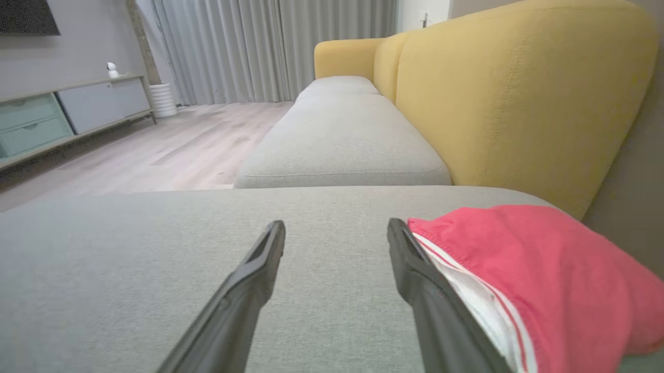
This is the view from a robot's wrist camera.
Is the seat located at (130, 259) more than 600 millimetres from where the picture was taken? Write 1 for yes and 0 for no.
Answer:
0
Give the depth of point (333, 72) relative to the camera. In mm, please. Roughly is fine. Don't use digits.
Answer:
Two thousand five hundred sixty-six millimetres
From where the camera sits, does point (424, 239) lie nearer than the garment located at (544, 280)? Write 1 for yes and 0 for no.
Answer:
0
How far off is the backrest located at (508, 93) from whoever took this picture (mm)? Roughly is fine. Don't use digits.
Answer:
Four hundred seventy-nine millimetres
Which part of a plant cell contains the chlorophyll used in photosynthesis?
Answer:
Chlorophyll is contained in the chloroplasts of a plant cell.
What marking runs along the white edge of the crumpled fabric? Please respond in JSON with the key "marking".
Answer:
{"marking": "red stripe"}
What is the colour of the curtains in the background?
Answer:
Grey
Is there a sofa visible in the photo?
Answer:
Yes, a sofa is visible in the photo.
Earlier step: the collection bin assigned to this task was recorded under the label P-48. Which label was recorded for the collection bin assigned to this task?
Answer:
The collection bin was recorded under the label P-48.
